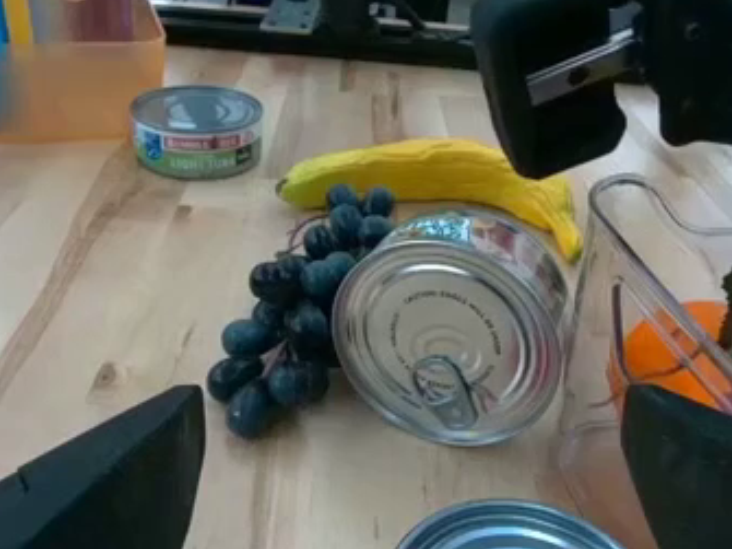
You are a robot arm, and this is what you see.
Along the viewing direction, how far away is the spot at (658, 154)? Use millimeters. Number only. 575
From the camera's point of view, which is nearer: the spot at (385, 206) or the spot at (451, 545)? spot at (451, 545)
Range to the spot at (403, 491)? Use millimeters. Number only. 255
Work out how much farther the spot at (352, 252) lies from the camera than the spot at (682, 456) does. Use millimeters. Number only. 225
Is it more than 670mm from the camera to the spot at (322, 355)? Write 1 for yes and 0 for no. 0
